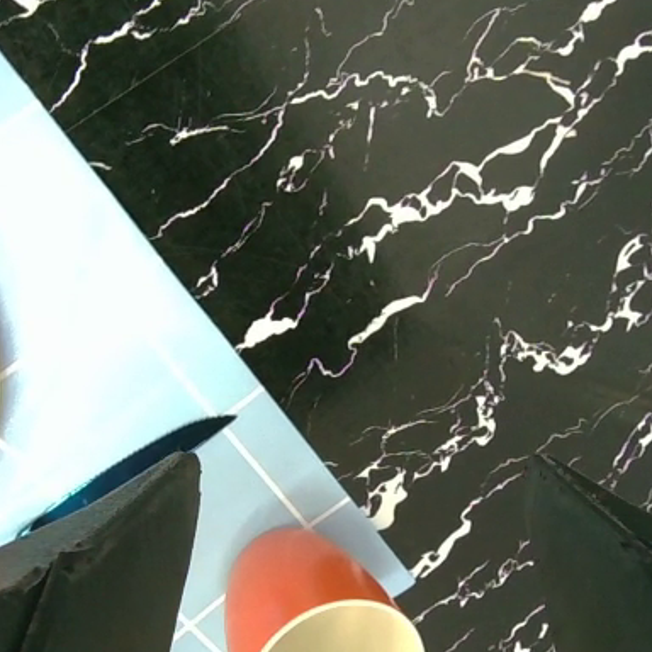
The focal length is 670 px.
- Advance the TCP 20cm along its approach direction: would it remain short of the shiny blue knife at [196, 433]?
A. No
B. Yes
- A.
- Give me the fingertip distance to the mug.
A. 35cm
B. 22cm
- B.
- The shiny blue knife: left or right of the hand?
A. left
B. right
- A.
